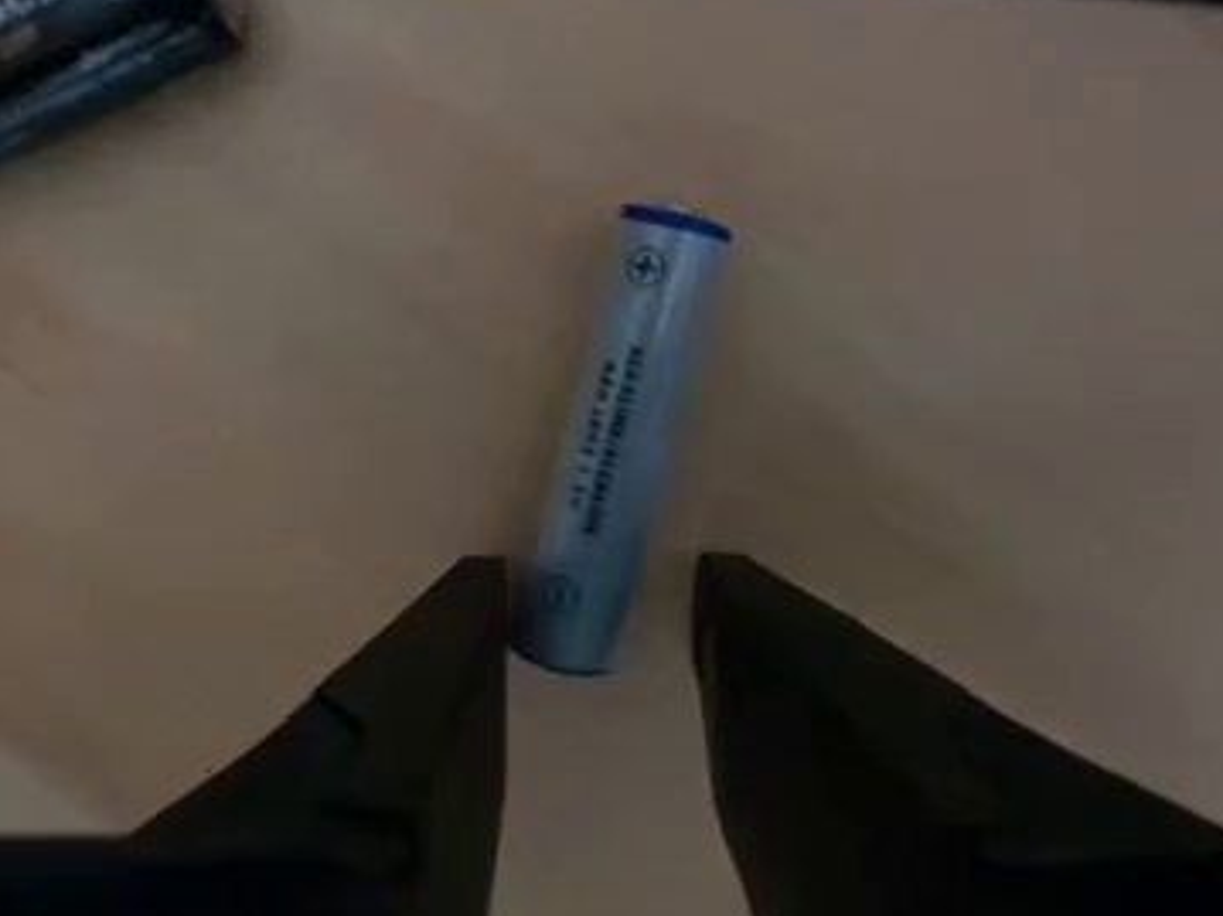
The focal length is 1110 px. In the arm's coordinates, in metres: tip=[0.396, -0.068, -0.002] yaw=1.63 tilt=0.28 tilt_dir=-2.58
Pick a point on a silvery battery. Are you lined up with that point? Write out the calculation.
Silvery battery: at (614, 451)
Spot straight below the gripper: (593, 608)
Offset right in the image: about 0.003 m
Offset up in the image: about 0.017 m
Image right, in the arm's axes = (cos(yaw), sin(yaw)) = (cos(1.63), sin(1.63)) = (-0.059, 0.998)
Image up, in the arm's axes = (-sin(yaw), cos(yaw)) = (-0.998, -0.059)
Move = offset right * image right + offset up * image up = 0.003 * (-0.059, 0.998) + 0.017 * (-0.998, -0.059) = (-0.017, 0.002) m
Goal = tip + move = (0.396, -0.068) + (-0.017, 0.002) = (0.379, -0.066) m
Length of the move = sqrt((-0.017)^2 + 0.002^2) = 0.017 m
Lined up (within 0.02 m)? 0.017 < 0.02, so yes
